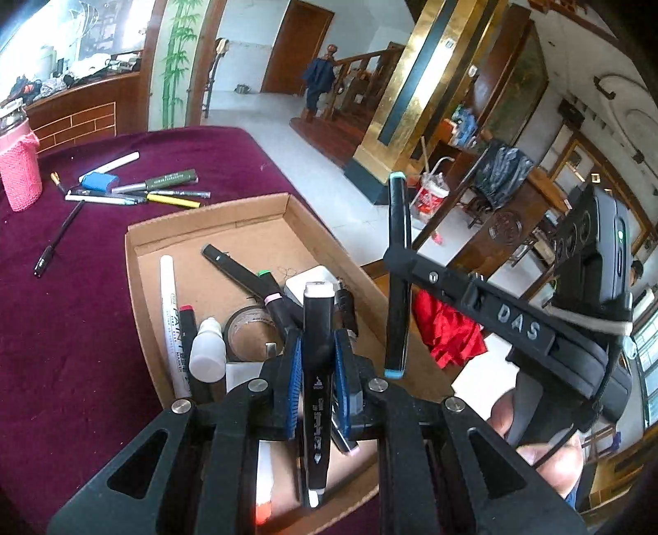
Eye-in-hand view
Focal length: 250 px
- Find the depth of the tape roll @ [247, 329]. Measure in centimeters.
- Roughly 21.6 centimeters.
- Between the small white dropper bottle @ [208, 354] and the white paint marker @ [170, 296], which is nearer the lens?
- The small white dropper bottle.
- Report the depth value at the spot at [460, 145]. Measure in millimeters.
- About 1893 millimeters from the camera.
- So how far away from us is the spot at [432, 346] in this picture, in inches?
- I'd estimate 23.6 inches.
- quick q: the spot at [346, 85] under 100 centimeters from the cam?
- No.
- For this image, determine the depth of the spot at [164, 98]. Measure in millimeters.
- Estimated at 824 millimeters.
